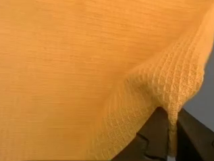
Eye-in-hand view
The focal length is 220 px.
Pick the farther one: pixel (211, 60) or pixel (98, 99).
pixel (211, 60)
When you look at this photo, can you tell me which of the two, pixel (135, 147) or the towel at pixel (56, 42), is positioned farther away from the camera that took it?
the towel at pixel (56, 42)
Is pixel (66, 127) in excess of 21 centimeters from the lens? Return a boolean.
false
